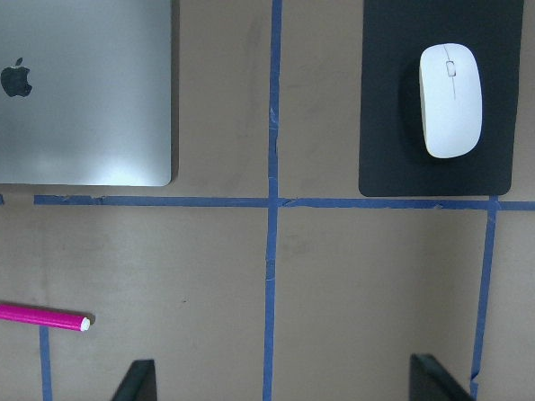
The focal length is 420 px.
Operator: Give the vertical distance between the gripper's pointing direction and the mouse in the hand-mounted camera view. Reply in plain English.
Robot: It's 15.9 centimeters up.
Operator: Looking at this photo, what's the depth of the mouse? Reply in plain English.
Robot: I'd say 40.6 centimeters.
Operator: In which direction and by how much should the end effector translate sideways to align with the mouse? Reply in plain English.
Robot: Around 18.3 centimeters right.
